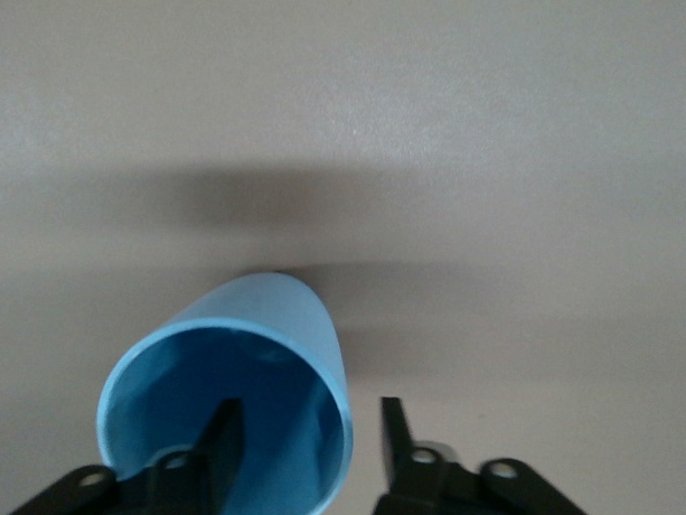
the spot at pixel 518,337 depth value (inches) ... 9.1
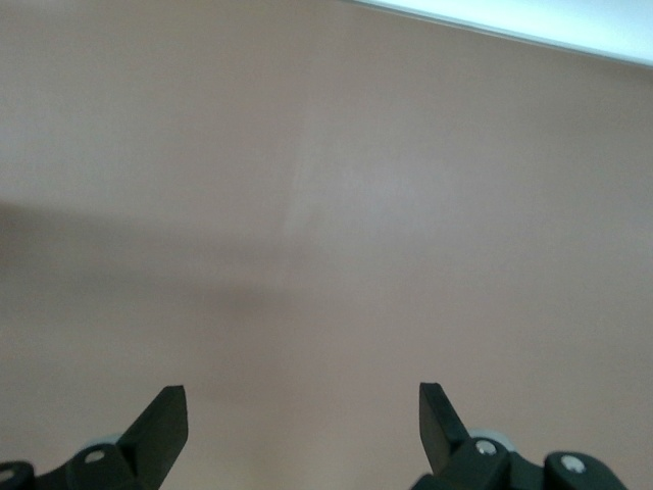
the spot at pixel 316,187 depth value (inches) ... 25.1
